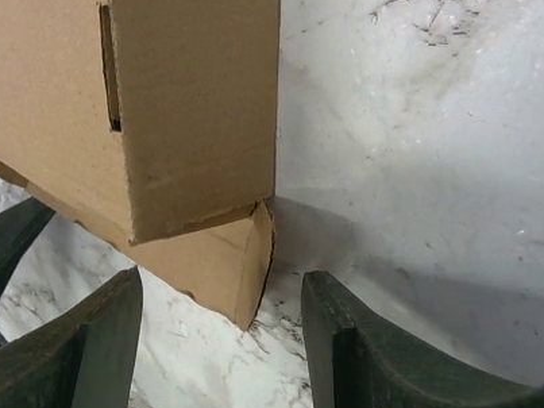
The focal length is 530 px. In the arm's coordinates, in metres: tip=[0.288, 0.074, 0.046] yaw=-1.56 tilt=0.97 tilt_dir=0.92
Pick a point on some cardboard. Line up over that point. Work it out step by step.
Cardboard: at (100, 20)
Going straight down, the gripper lands at: (304, 244)
Error right in the picture ≈ -0.015 m
Error up in the picture ≈ 0.068 m
Picture right, in the arm's axes = (cos(yaw), sin(yaw)) = (cos(-1.56), sin(-1.56)) = (0.011, -1.000)
Picture up, in the arm's axes = (-sin(yaw), cos(yaw)) = (1.000, 0.011)
Move = error right × picture right + error up × picture up = -0.015 × (0.011, -1.000) + 0.068 × (1.000, 0.011) = (0.068, 0.016) m
Goal = tip + move = (0.288, 0.074) + (0.068, 0.016) = (0.356, 0.090) m
Length of the move = √(0.068² + 0.016²) = 0.070 m
Lined up before moving (within 0.02 m)? 0.070 ≥ 0.02, so no
